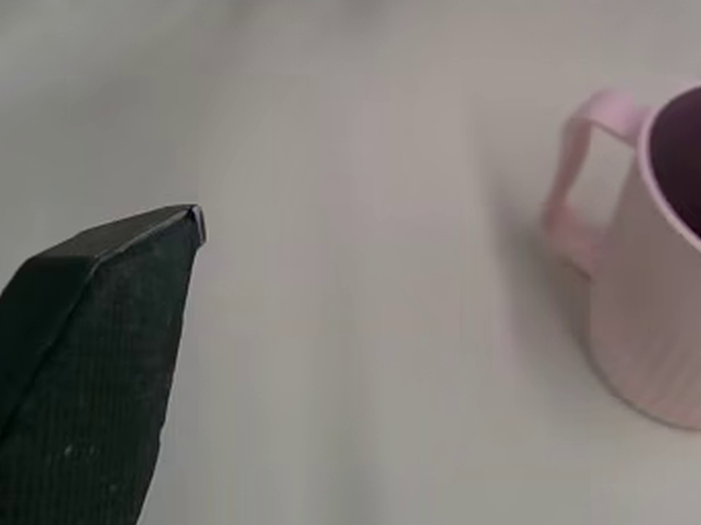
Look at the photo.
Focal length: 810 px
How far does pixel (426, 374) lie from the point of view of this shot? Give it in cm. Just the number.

28

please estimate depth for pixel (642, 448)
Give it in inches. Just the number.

10

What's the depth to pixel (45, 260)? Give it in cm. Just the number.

8

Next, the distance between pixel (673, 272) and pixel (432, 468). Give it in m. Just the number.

0.10

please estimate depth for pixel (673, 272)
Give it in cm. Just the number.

21

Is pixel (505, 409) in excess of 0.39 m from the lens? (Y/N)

N

